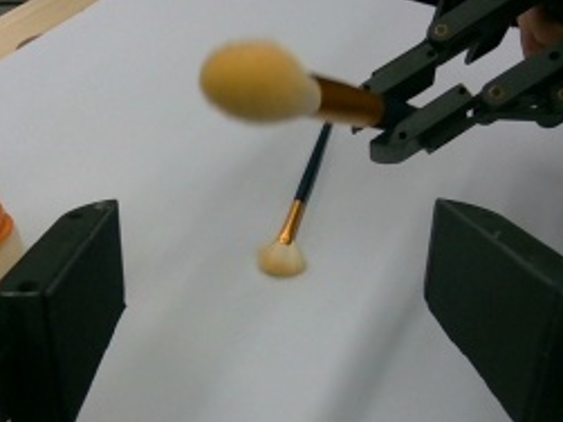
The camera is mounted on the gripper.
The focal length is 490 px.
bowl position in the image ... Not in the image
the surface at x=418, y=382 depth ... 258 mm
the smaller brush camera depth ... 327 mm
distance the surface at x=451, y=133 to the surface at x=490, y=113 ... 15 mm
